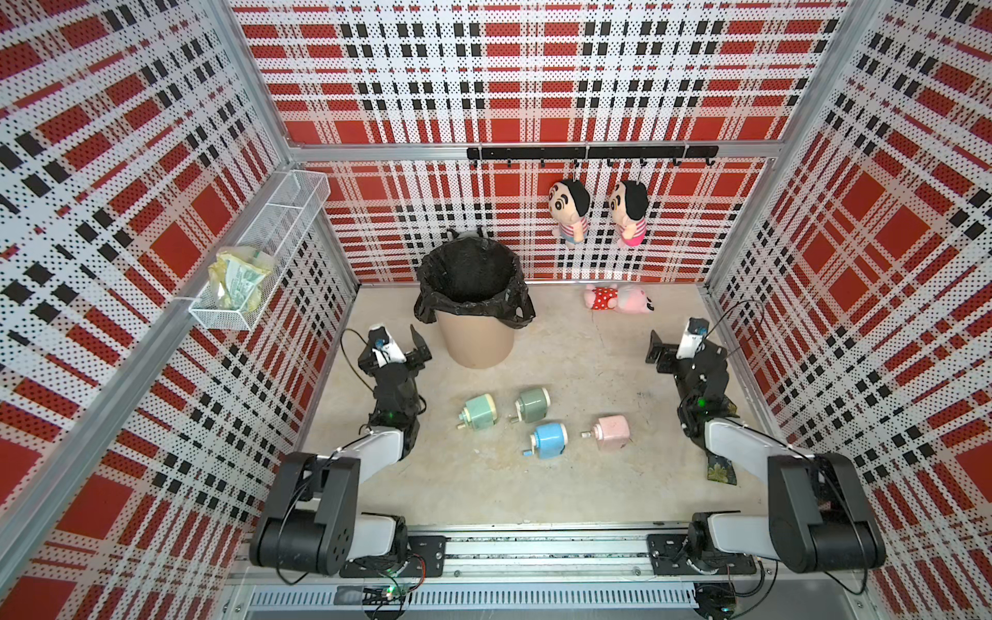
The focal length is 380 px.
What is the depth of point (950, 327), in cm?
58.5
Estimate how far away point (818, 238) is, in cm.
84.5
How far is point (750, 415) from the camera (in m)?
0.950
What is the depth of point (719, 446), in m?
0.618
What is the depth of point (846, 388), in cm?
77.4
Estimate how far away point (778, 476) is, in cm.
45.5
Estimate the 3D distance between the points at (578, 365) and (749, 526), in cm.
55.7
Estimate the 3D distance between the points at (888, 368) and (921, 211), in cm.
27.3
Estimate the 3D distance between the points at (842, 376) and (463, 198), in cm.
97.3
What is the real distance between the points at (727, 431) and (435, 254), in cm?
70.0
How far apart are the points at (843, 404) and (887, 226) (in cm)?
35.4
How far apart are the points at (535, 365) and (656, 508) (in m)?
0.442
